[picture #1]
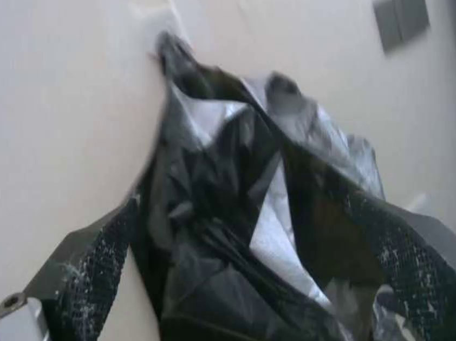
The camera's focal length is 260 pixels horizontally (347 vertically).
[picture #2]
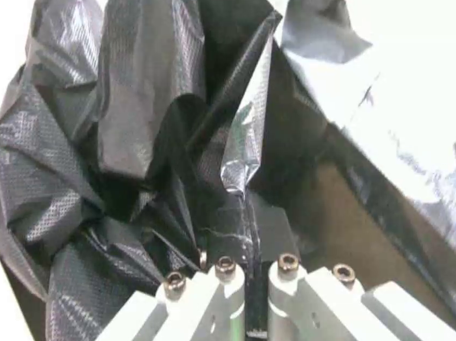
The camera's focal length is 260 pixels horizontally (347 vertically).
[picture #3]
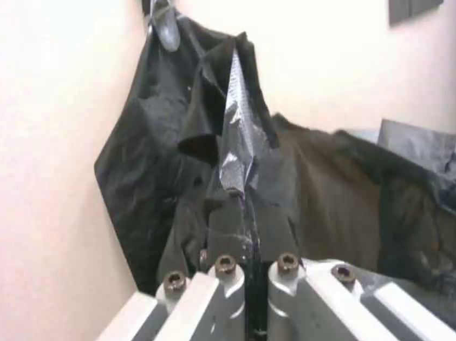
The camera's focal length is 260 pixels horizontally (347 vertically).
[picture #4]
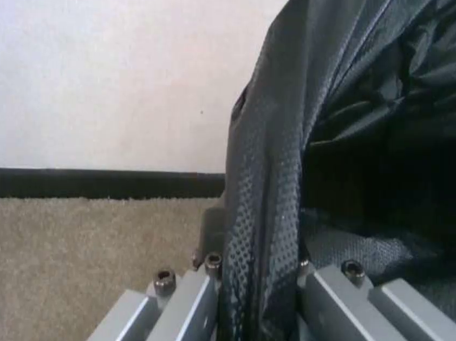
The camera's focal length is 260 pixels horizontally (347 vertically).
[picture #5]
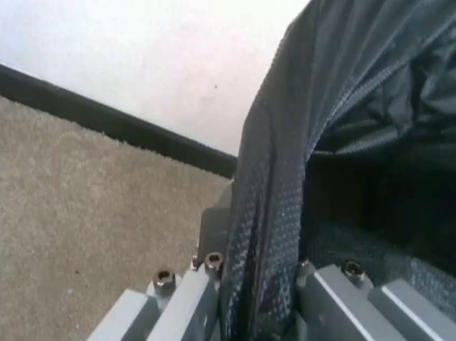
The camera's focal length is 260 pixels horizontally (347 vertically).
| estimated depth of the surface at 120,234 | 44.8 centimetres |
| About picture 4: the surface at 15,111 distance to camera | 39.9 centimetres |
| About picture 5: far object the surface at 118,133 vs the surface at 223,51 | the surface at 118,133 |
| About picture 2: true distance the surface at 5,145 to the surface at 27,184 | 1.4 centimetres |
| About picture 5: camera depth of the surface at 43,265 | 38.1 centimetres |
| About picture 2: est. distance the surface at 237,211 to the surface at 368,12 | 29.5 centimetres |
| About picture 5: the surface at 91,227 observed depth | 43.1 centimetres |
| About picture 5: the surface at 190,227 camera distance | 51.3 centimetres |
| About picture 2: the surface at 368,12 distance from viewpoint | 30.4 centimetres |
